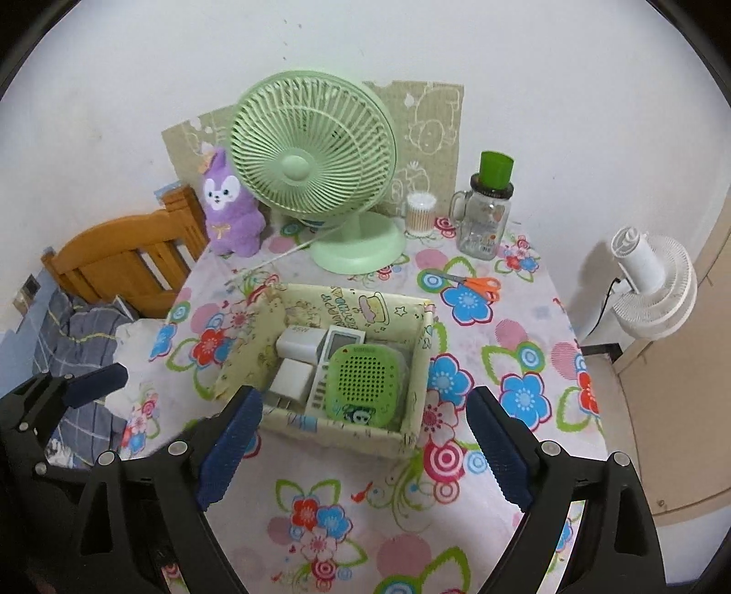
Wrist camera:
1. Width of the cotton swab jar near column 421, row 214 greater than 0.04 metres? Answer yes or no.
yes
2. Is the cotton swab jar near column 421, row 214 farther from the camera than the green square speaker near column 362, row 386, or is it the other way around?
cotton swab jar
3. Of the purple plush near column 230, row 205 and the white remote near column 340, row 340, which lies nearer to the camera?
white remote
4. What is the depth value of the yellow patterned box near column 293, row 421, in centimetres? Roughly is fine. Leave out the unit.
22
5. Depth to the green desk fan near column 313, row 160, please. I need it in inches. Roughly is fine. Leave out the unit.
11
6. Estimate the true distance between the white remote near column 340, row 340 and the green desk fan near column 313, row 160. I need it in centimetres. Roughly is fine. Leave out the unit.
21
